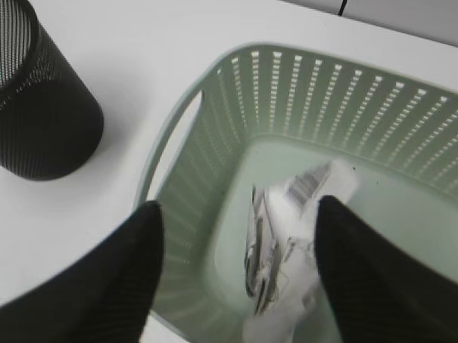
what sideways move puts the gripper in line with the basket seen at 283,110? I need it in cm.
Best guess: 3.0 cm to the right.
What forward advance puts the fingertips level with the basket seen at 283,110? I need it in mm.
Approximately 124 mm.
